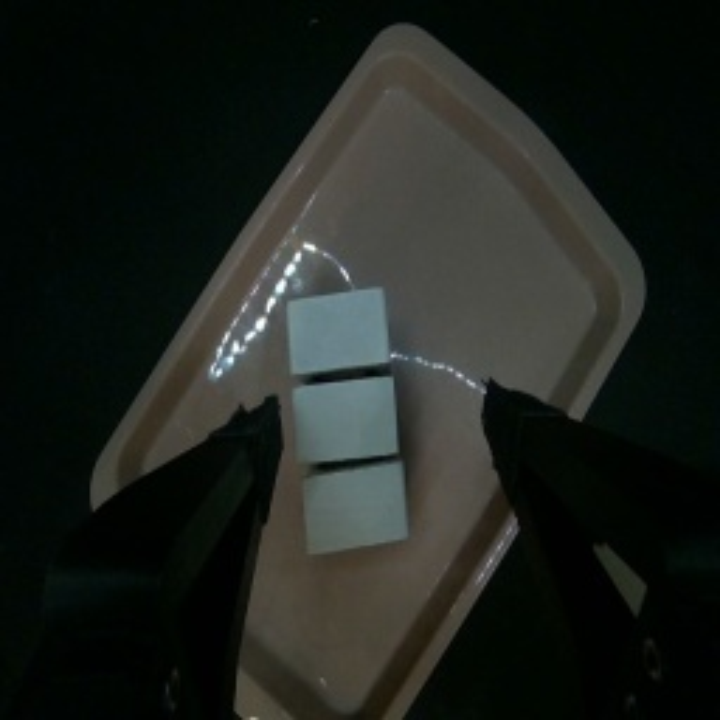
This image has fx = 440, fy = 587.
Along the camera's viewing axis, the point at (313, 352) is 19 cm out.
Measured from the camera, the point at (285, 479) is 25 cm away.
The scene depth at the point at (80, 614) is 5 cm.
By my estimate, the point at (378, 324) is 19 cm from the camera.
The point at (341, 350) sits 19 cm from the camera.
